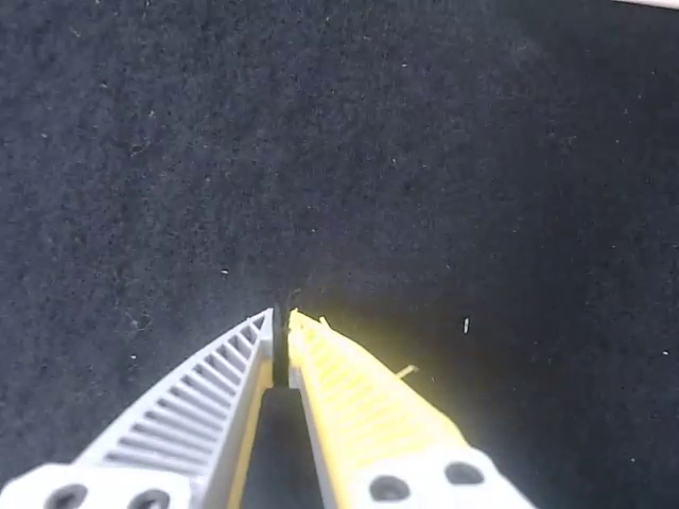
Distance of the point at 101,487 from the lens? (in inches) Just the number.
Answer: 3
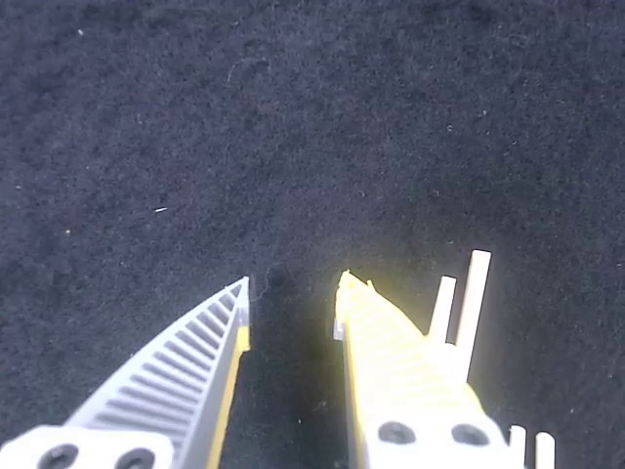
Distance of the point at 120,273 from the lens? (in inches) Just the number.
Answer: 5
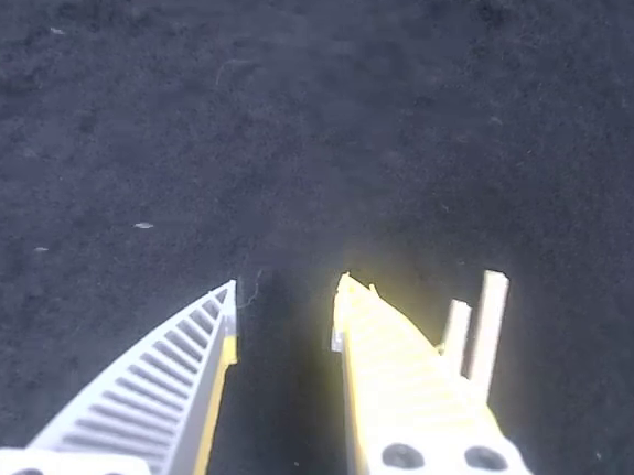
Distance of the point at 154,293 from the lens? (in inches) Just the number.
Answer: 5
